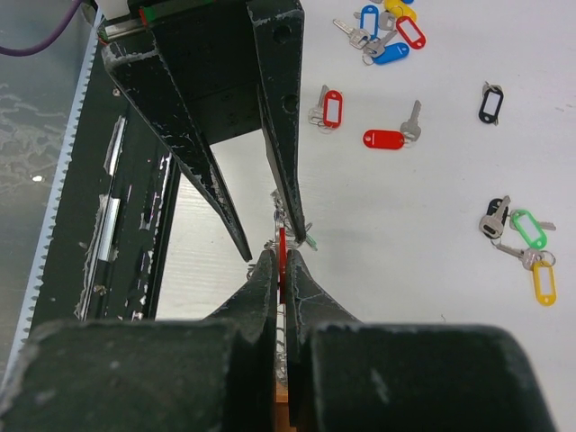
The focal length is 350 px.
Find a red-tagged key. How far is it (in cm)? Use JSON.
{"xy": [389, 139], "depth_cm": 41.1}
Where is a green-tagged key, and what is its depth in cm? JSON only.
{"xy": [525, 222], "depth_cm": 39.5}
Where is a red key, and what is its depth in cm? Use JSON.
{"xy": [333, 99], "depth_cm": 42.1}
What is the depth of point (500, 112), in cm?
42.5
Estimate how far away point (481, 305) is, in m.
0.379
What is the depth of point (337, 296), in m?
0.378
